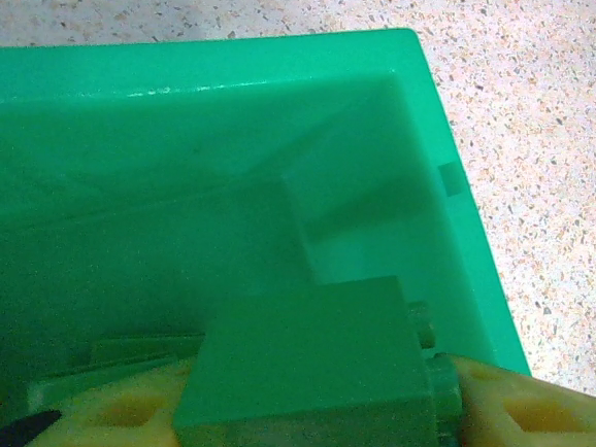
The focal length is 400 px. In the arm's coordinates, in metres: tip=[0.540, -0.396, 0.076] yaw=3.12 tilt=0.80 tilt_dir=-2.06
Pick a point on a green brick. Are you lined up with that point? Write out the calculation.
Green brick: pixel (309, 360)
Where the gripper would land if lowered straight down: (335, 374)
Error right in the picture ≈ -0.015 m
Error up in the picture ≈ 0.006 m
Picture right, in the arm's axes = (cos(yaw), sin(yaw)) = (cos(3.12), sin(3.12)) = (-1.000, 0.022)
Picture up, in the arm's axes = (-sin(yaw), cos(yaw)) = (-0.022, -1.000)
Move = error right × picture right + error up × picture up = -0.015 × (-1.000, 0.022) + 0.006 × (-0.022, -1.000) = (0.015, -0.006) m
Goal = tip + move = (0.540, -0.396) + (0.015, -0.006) = (0.555, -0.402) m
Distance to move = √(0.015² + (-0.006)²) = 0.016 m
Lined up (within 0.02 m)? 0.016 < 0.02, so yes
